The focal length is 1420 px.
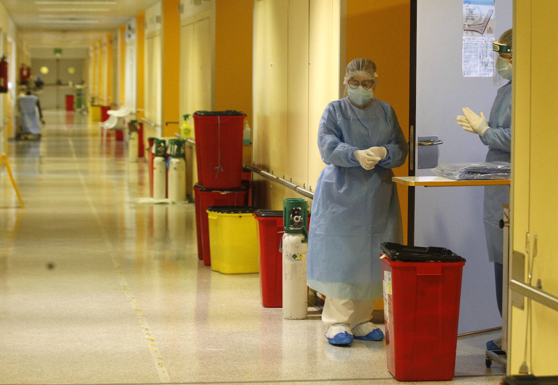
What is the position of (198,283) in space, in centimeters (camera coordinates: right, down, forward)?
(-57, 65, 1011)

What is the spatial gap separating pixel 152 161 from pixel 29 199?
64.3 inches

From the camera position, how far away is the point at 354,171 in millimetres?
7215

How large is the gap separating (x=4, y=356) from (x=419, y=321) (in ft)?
7.01

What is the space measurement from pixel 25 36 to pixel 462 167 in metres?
50.0

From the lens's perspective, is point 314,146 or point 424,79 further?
point 314,146

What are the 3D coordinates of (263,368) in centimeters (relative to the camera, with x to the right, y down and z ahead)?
(-7, 84, 676)

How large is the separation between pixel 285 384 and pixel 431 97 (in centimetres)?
199

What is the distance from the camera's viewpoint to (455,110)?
300 inches

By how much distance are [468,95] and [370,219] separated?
3.16 feet

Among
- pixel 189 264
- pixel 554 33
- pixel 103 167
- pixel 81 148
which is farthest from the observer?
pixel 81 148

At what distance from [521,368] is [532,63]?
0.95 m

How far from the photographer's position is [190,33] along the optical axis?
58.9 feet

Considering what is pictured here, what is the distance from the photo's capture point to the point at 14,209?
16.4 meters

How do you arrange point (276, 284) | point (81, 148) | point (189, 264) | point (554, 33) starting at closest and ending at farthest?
point (554, 33)
point (276, 284)
point (189, 264)
point (81, 148)

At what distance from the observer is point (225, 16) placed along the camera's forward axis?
1452 cm

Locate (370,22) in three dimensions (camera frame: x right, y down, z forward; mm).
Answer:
(519, -961, 7996)

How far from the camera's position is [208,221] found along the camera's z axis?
35.3ft

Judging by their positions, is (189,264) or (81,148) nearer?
(189,264)

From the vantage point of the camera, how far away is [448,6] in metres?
7.47

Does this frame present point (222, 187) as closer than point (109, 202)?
Yes

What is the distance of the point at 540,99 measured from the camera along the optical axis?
166 inches

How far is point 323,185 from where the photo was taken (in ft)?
24.1
